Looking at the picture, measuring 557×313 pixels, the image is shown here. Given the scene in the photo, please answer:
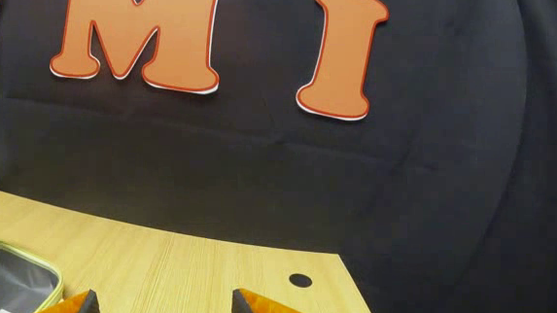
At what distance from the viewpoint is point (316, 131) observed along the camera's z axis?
65.1 centimetres

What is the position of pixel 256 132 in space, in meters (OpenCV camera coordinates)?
(-0.042, -0.053, 0.632)

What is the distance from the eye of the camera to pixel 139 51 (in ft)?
1.738

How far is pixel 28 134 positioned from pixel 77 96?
0.547 feet

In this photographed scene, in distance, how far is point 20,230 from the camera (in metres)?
0.495

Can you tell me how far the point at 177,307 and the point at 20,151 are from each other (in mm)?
538

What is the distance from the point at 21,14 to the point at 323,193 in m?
0.790

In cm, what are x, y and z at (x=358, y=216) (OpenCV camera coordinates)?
(19.7, 15.0, 74.1)

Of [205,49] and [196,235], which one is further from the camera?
[196,235]

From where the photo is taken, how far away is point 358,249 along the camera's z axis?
30.49 inches

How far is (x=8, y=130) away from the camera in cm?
53.6

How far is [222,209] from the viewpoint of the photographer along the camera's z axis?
684 millimetres

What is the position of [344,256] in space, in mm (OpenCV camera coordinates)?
(185, 272, 778)

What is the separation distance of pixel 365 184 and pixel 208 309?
44.4cm

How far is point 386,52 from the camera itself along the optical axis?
0.605 metres

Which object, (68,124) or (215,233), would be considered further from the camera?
(215,233)

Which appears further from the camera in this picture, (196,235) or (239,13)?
(196,235)

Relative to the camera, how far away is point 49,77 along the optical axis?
1.696 feet

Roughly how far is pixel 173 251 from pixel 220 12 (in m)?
0.552

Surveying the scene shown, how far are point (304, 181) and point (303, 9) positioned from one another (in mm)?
389

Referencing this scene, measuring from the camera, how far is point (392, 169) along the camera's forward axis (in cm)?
71.0
